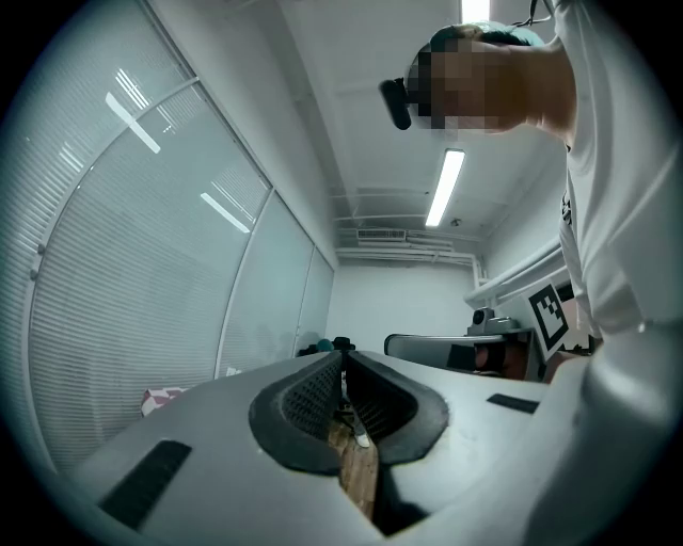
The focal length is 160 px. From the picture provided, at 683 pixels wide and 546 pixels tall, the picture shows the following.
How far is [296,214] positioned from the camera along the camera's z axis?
1.775m

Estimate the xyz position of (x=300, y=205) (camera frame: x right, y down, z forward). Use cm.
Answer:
(-52.1, -82.5, 184.8)

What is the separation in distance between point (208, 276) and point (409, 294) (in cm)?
312.0

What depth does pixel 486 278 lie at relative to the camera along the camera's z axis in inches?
94.23

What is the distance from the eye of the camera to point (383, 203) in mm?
2723

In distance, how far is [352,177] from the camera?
2287mm

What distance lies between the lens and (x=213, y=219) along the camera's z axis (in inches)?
33.20

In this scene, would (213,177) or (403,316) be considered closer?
(213,177)

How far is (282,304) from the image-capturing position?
5.339 ft

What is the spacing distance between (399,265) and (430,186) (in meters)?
1.691

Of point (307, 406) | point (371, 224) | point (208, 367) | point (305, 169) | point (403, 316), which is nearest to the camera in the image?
point (307, 406)

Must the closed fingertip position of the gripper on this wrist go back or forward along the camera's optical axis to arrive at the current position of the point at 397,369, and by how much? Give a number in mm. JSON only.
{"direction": "back", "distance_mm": 33}

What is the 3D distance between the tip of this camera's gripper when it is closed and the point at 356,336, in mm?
3017

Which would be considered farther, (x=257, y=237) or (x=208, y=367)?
(x=257, y=237)

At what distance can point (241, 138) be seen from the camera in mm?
881

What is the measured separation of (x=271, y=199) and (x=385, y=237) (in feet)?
6.733

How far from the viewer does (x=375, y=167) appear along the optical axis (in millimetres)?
2121

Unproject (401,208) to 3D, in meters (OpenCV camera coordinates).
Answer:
(1.077, -1.180, 2.745)

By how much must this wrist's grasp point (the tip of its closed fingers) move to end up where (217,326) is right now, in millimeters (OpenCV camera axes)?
(-848, 310, 775)

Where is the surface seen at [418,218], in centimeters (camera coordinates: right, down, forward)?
(147.3, -106.3, 287.6)

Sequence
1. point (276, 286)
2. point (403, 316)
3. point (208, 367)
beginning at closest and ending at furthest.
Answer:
point (208, 367) → point (276, 286) → point (403, 316)

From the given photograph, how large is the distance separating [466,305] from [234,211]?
12.694 feet

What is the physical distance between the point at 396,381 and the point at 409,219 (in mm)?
3363

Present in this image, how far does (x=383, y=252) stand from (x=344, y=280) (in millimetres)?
1015

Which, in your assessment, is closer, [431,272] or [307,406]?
[307,406]

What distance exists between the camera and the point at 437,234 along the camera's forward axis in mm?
2903

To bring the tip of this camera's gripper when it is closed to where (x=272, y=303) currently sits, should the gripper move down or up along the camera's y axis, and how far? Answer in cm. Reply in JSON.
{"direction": "down", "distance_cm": 24.6}
